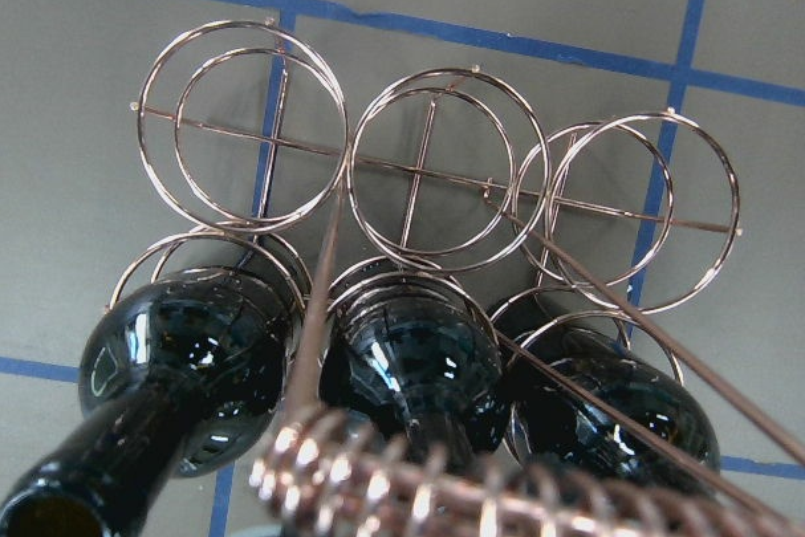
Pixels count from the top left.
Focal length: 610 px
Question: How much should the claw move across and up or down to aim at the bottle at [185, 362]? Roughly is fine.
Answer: Jog 76 mm to the left and 23 mm up.

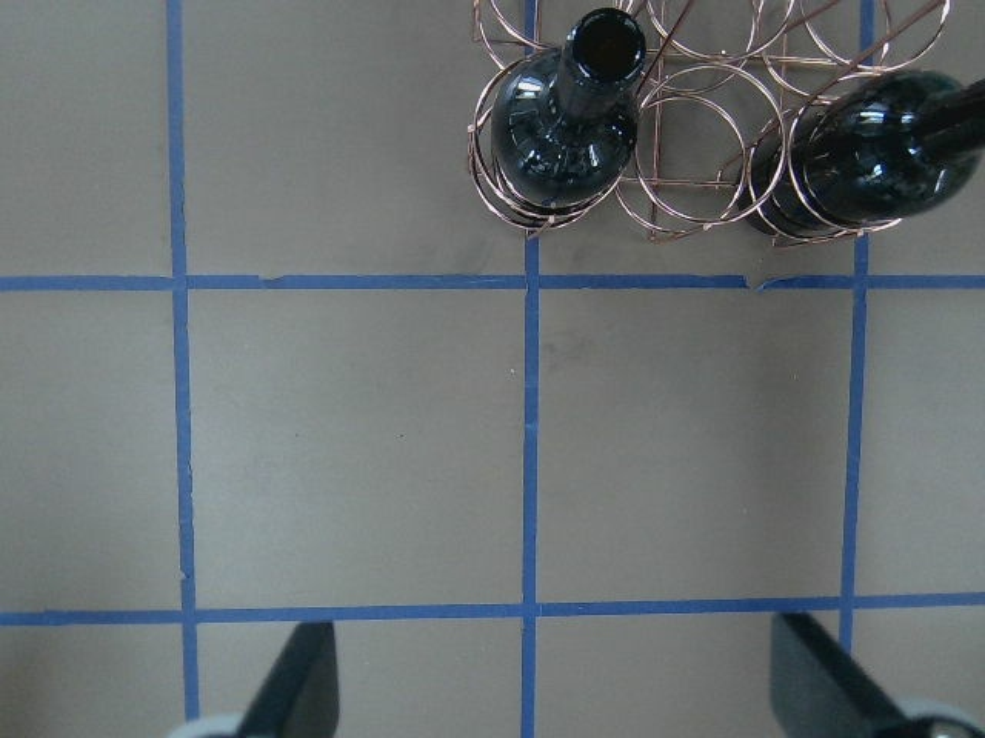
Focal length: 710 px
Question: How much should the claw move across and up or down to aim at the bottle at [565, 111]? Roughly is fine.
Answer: Jog 16 mm to the right and 152 mm up.

